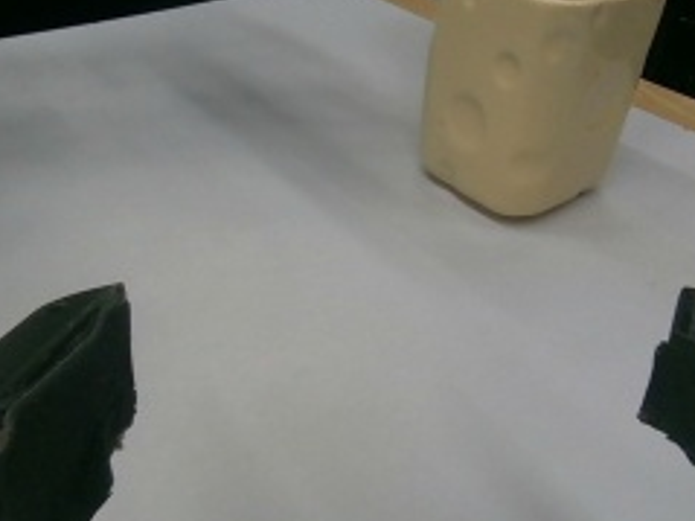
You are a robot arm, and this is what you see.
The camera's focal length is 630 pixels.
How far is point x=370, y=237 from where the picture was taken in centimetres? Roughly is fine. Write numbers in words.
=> Thirty-one centimetres
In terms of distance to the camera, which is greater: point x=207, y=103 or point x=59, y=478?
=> Point x=207, y=103
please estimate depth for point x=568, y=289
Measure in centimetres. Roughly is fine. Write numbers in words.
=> Twenty-nine centimetres
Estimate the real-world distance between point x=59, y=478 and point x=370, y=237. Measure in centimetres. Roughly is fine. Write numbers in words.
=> Twenty-five centimetres
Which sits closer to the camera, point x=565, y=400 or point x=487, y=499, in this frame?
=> Point x=487, y=499
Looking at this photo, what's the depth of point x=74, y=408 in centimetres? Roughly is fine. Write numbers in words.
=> Seven centimetres
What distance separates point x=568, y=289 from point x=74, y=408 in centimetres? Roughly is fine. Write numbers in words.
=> Twenty-five centimetres
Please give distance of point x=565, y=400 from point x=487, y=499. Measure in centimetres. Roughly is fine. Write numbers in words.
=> Six centimetres
